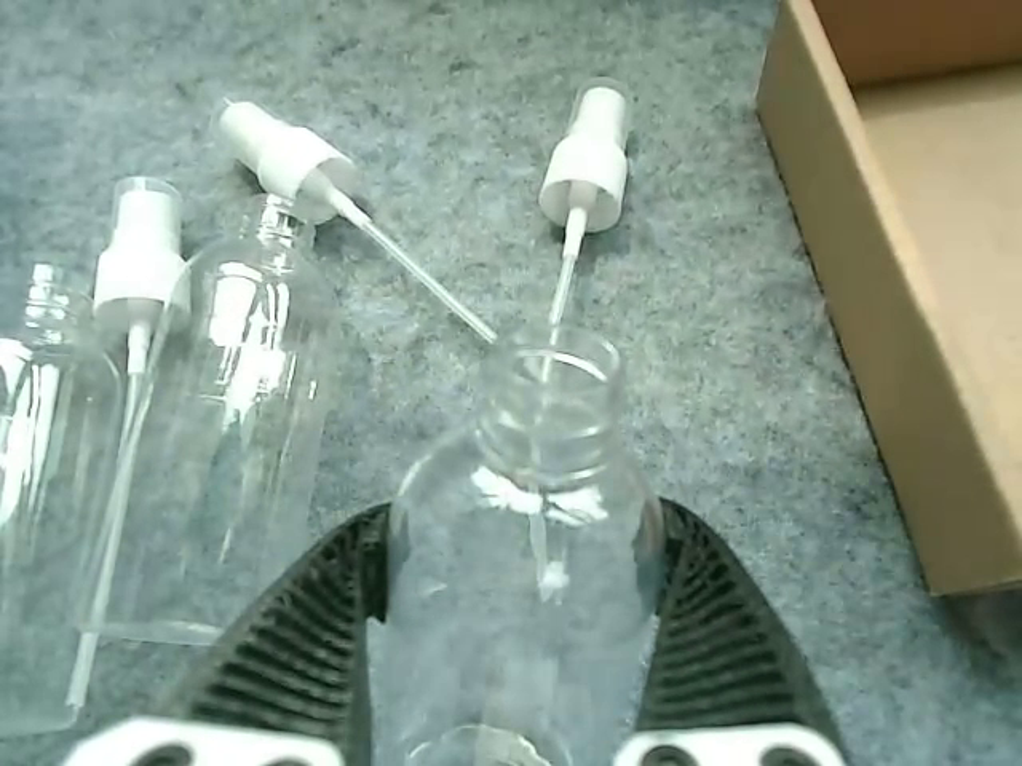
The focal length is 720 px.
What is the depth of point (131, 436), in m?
0.192
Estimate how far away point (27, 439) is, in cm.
16.8
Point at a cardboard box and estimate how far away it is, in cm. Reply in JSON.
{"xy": [891, 99], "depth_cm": 22.1}
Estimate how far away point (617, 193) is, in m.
0.195
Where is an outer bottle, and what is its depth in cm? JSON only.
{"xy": [240, 390], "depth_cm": 18.8}
